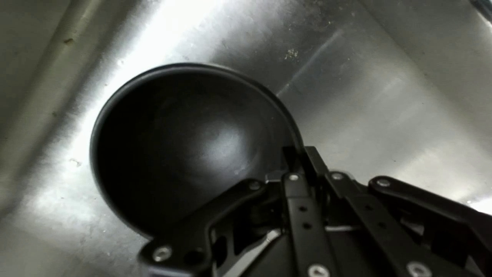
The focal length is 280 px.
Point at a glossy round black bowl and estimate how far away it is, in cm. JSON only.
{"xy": [195, 128], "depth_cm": 20.9}
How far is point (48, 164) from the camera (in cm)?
27.1
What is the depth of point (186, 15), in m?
0.219
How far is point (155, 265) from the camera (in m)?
0.081
